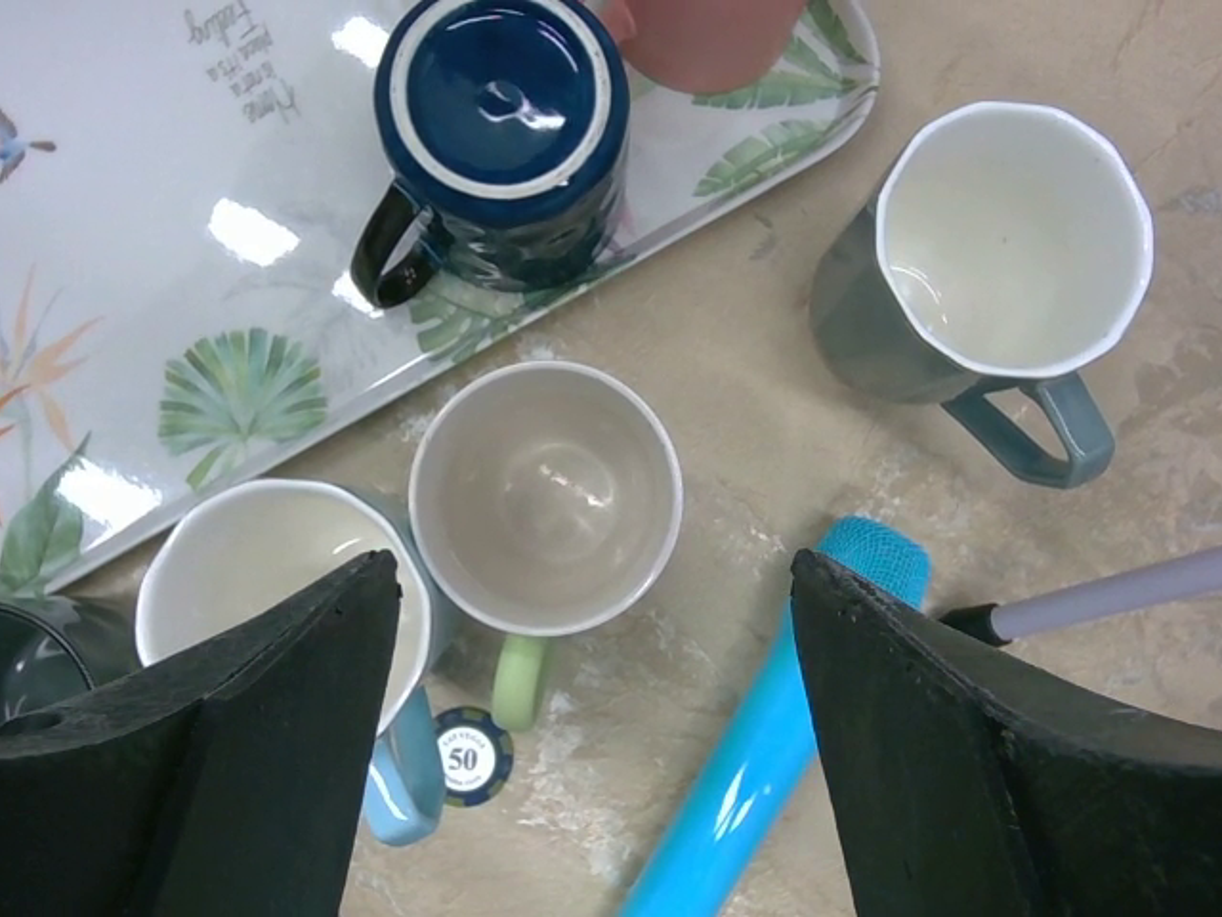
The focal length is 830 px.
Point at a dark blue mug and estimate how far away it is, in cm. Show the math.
Position in the image: (503, 86)
Edges: (386, 153), (623, 153)
Apparent size = 623 - 386 = 237 px
True size: about 7.5 cm
Depth = focal length * true size / apparent size = 830 * 7.5 / 237 = 26.3 cm
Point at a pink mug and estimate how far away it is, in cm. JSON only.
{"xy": [705, 46], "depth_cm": 32.2}
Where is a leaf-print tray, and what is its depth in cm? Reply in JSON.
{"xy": [81, 172], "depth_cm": 34.4}
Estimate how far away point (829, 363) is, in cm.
32.9
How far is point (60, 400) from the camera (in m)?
0.340
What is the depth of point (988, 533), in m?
0.346
